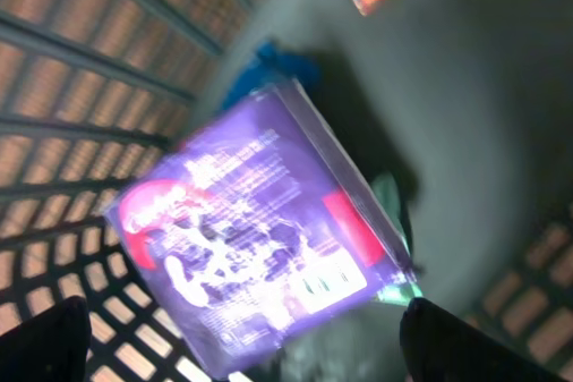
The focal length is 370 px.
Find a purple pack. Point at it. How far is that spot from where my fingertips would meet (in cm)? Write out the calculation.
Where the fingertips would meet: pixel (239, 318), depth ≈ 9.5 cm
Purple pack: pixel (261, 239), depth ≈ 18.8 cm
Ahead = object depth - fingertip depth = 18.8 - 9.5 = 9.3 cm
Right of the fingertips ≈ 1.0 cm
Down from the fingertips ≈ -0.7 cm
Total distance = √(ahead² + right² + down²) = √(9.3² + 1.0² + (-0.7)²) = 9.4 cm
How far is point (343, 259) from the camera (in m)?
0.18
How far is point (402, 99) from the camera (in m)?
0.24
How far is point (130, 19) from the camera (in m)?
0.17
